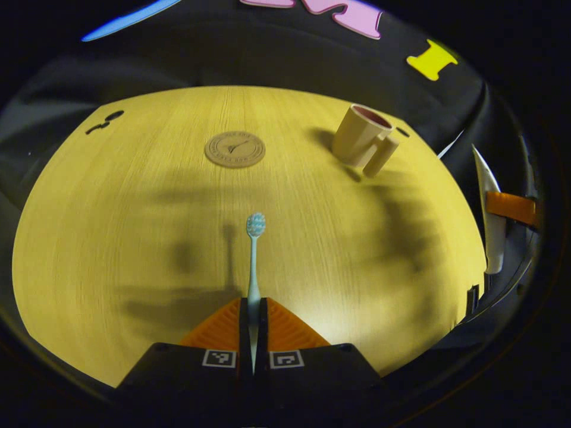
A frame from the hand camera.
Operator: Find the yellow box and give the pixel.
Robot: No yellow box in this image.
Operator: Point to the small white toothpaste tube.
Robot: Not in view.
Operator: Could you tell me how far apart the surface at (375, 313) and the wooden desktop near (113, 238) really are? Give it in cm.
Robot: 31.8 cm.
Operator: Point to the cup, then give the depth in cm.
Robot: (360, 141), 25.1 cm
